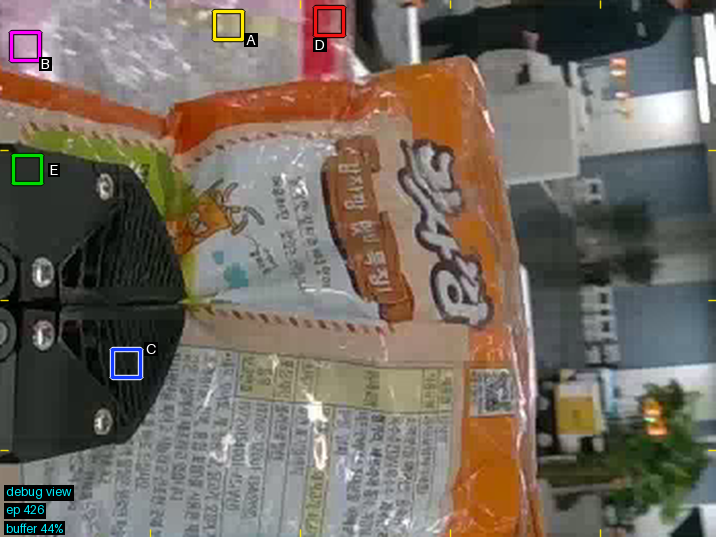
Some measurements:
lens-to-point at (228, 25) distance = 35 cm
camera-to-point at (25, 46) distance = 32 cm
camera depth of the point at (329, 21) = 38 cm
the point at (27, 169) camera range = 13 cm
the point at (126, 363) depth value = 15 cm
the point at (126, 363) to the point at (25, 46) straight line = 22 cm
